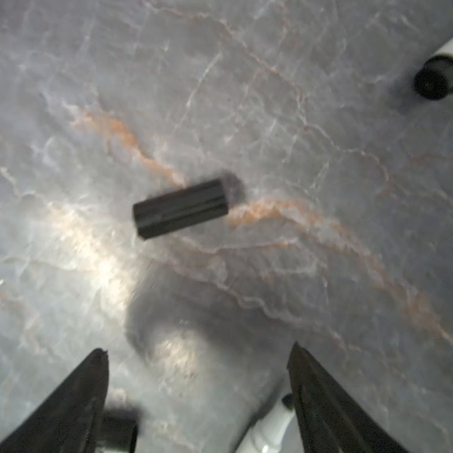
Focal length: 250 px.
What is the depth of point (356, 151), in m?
0.095
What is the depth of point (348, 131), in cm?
9.4
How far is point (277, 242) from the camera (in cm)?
10.1
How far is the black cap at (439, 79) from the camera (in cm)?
8.3
